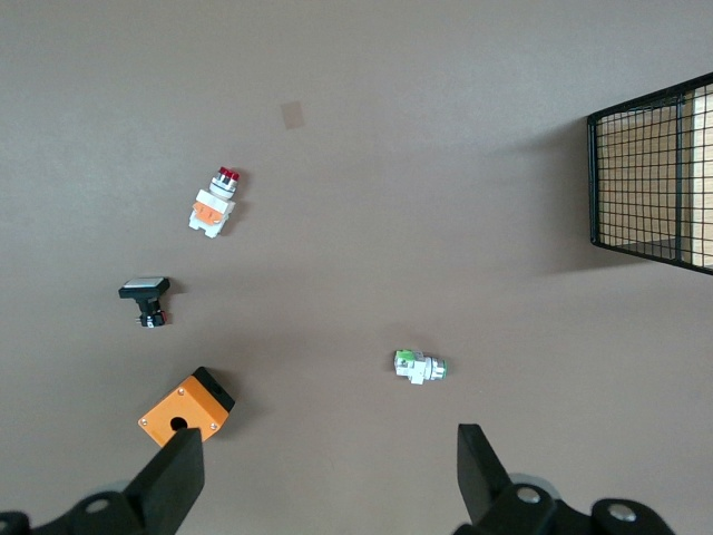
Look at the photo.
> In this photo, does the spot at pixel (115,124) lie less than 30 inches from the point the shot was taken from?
Yes.
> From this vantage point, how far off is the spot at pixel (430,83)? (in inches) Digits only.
19.8
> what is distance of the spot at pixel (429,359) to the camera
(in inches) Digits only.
21.4
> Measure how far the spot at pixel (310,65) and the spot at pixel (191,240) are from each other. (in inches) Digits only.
10.2
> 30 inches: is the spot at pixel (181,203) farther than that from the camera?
No.
